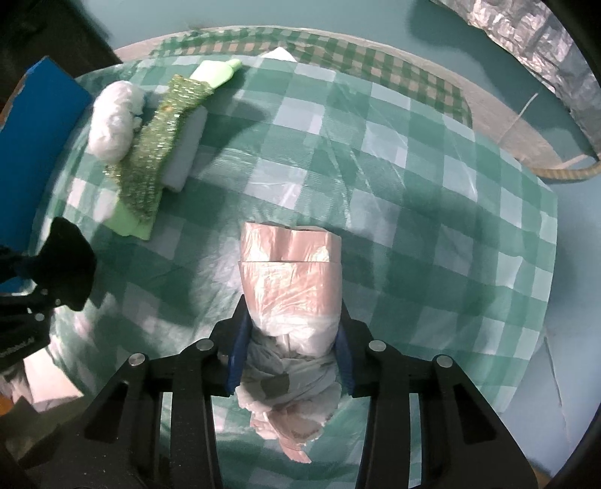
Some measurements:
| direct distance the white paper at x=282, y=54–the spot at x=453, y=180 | 65.1 cm |
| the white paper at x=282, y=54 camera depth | 51.8 cm |
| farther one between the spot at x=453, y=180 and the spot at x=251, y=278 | the spot at x=453, y=180 |
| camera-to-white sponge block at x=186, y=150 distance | 14.7 cm |
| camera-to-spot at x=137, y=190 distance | 13.2 cm |
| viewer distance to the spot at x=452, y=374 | 5.2 cm |
